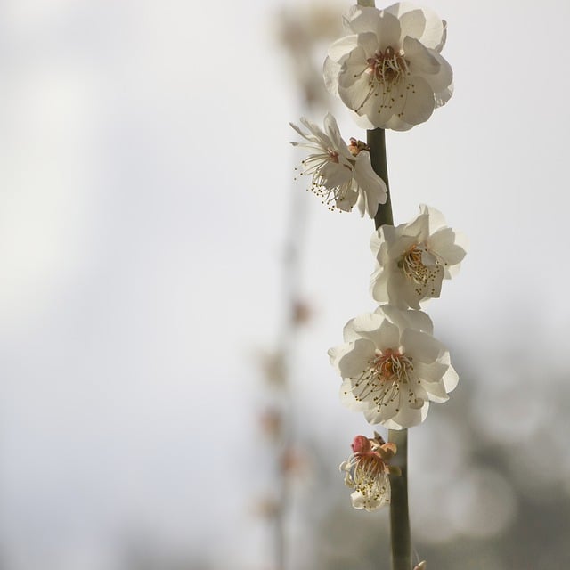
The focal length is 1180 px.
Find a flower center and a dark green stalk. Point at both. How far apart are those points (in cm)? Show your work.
Flower center: pixel (386, 379), depth ~ 23.8 cm
Dark green stalk: pixel (381, 172), depth ~ 23.7 cm
Difference across the image ~ 4.2 cm
Depth difference = 23.8 - 23.7 = 0.1 cm
Total distance = sqrt(difference across the image**2 + depth difference**2) = sqrt(4.2**2 + 0.1**2) = 4.2 cm
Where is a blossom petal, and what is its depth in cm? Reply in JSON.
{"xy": [421, 346], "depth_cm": 22.9}
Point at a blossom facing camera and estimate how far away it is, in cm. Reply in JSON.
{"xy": [393, 367], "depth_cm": 23.8}
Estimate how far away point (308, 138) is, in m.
0.242
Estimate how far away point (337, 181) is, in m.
0.236
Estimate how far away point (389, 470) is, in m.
0.228
